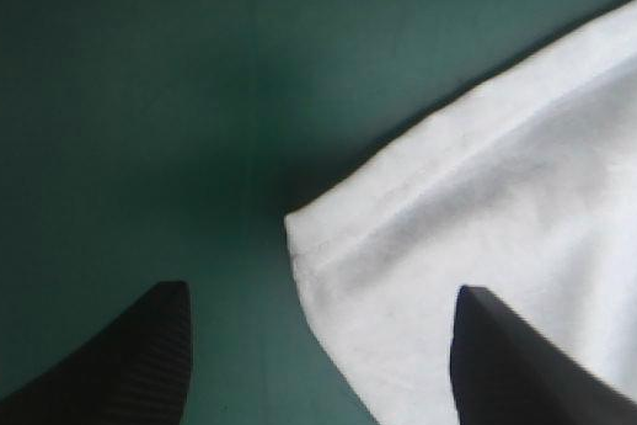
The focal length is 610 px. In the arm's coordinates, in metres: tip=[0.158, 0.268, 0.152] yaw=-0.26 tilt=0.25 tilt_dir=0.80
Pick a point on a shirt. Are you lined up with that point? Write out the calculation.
Shirt: pixel (540, 208)
Going straight down, the gripper lands at: (296, 249)
Gap right in the picture ≈ 0.073 m
Gap up in the picture ≈ 0.012 m
Picture right, in the arm's axes = (cos(yaw), sin(yaw)) = (cos(-0.26), sin(-0.26)) = (0.966, -0.257)
Picture up, in the arm's axes = (-sin(yaw), cos(yaw)) = (0.257, 0.966)
Move = gap right × picture right + gap up × picture up = 0.073 × (0.966, -0.257) + 0.012 × (0.257, 0.966) = (0.074, -0.007) m
Target = tip + move = (0.158, 0.268) + (0.074, -0.007) = (0.232, 0.261) m
Distance to move = √(0.074² + (-0.007)²) = 0.074 m
Lined up (within 0.02 m)? 0.074 ≥ 0.02, so no
